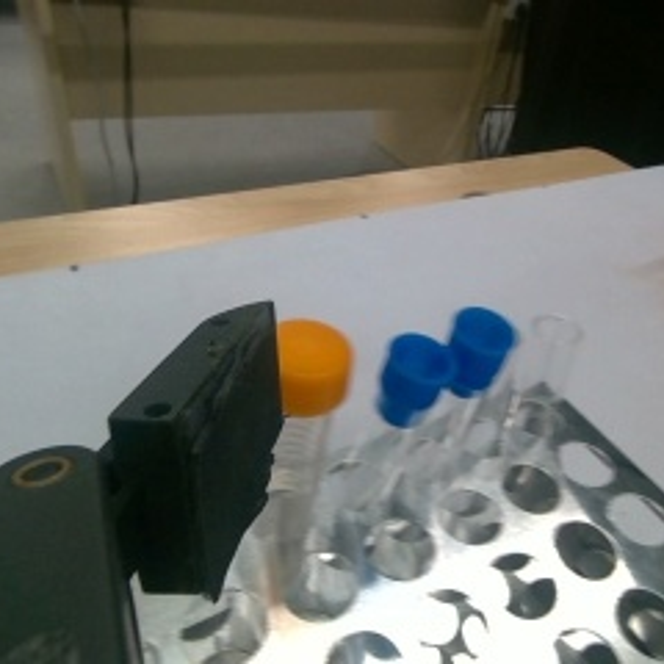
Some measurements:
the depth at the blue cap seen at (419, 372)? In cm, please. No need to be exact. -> I'd say 14 cm.
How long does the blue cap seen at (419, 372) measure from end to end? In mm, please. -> It's about 22 mm long.
